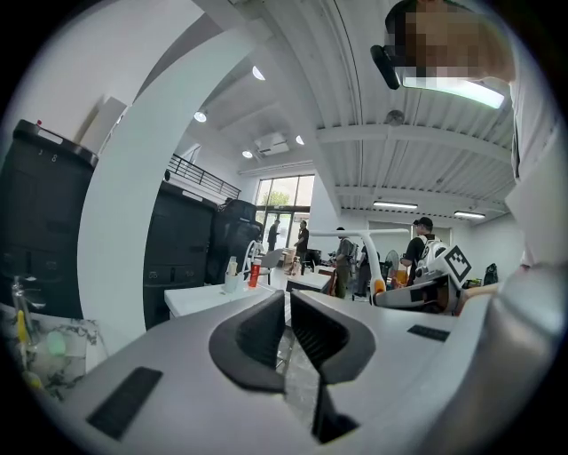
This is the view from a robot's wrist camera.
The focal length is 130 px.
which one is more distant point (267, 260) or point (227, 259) Point (267, 260).
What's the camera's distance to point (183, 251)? Approx. 2.1 ft.
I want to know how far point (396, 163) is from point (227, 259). Approx. 10.1 ft.
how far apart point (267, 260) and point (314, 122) Approx. 6.6 ft.
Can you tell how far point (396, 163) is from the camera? Approx. 6.3 ft.
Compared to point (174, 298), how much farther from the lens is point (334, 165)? Approx. 6.9 ft.
